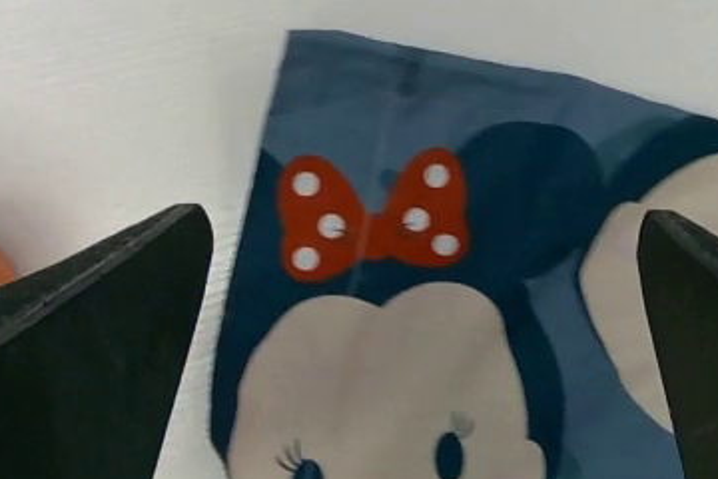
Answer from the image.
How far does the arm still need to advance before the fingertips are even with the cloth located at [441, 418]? 32 millimeters
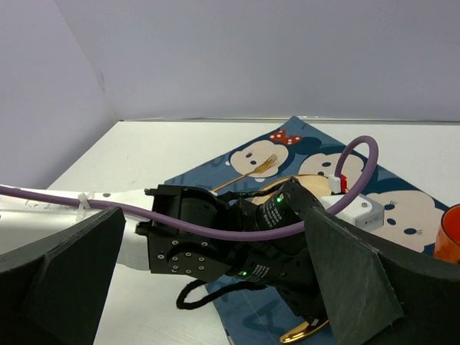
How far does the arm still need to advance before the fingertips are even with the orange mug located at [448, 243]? 98 millimeters
